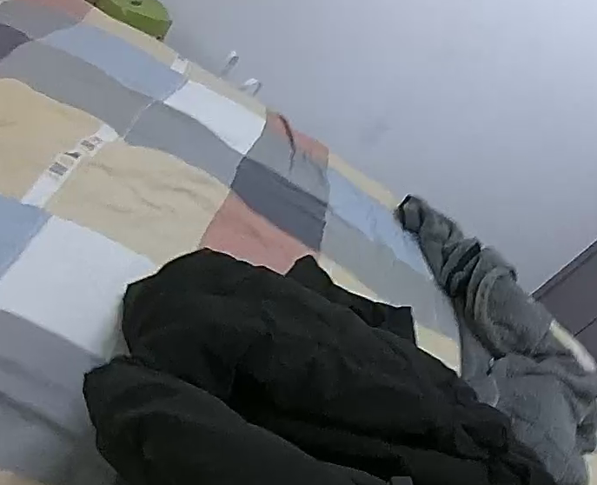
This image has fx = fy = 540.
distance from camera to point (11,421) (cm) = 36.2
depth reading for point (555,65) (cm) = 181.6
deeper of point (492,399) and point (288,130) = point (288,130)
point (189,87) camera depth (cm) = 96.7
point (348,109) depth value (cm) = 200.4
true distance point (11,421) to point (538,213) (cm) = 222.9
